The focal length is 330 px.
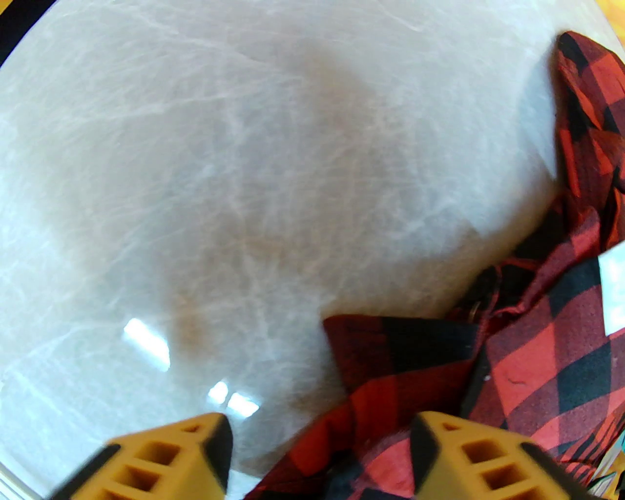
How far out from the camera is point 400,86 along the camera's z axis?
0.112 m

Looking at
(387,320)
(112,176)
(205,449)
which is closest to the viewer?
(205,449)

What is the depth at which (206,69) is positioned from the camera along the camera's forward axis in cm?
9.4

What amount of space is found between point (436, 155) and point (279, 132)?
0.206 feet

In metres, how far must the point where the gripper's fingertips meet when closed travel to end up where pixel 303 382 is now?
0.030

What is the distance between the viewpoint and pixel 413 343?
112mm

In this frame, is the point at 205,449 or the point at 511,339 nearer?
the point at 205,449

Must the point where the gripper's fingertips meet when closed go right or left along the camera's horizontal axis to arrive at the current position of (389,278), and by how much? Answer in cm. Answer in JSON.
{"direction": "right", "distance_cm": 3.5}

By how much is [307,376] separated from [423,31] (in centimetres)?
15.4

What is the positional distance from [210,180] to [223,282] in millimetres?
34

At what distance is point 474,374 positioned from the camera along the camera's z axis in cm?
11.0

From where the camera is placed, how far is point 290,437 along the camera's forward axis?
0.124 metres

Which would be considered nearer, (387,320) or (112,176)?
(112,176)

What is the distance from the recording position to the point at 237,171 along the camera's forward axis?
0.103 metres

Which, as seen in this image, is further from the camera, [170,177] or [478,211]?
[478,211]

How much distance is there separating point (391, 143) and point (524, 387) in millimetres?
124

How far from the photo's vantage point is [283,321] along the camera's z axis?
0.115 meters

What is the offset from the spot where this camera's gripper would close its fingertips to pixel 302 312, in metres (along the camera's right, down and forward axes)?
(0.002, -0.027, 0.024)

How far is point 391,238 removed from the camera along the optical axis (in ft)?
0.394

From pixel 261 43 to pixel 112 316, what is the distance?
0.111 metres

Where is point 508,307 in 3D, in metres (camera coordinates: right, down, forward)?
(0.078, 0.019, 0.111)

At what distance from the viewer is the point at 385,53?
108 millimetres

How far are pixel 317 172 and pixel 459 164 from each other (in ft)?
0.203

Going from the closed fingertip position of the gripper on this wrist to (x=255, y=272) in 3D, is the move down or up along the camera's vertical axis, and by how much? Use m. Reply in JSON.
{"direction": "up", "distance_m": 0.041}

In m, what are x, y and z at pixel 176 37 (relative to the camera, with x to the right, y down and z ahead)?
(-0.049, -0.080, 0.088)

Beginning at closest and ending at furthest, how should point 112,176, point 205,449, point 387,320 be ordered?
point 205,449 → point 112,176 → point 387,320

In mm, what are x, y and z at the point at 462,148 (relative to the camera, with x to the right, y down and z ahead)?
(64, -47, 122)
